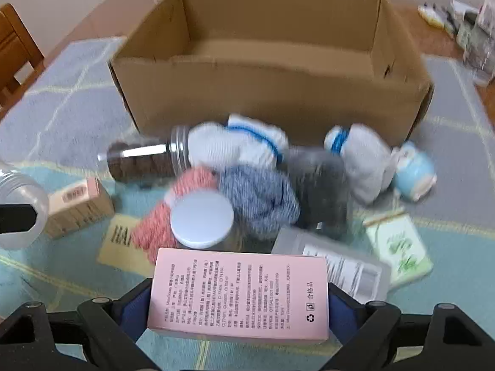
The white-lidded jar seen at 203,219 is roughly four centimetres across.
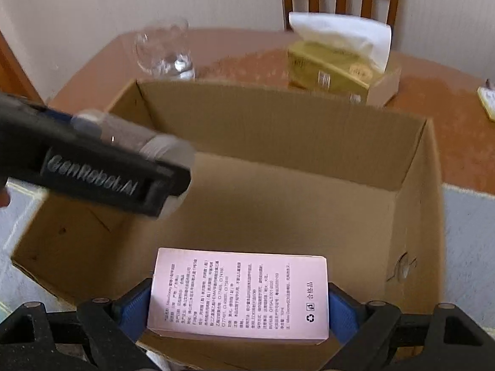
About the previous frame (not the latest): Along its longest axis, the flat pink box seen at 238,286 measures seven centimetres.
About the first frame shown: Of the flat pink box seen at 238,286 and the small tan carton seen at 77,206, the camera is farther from the small tan carton.
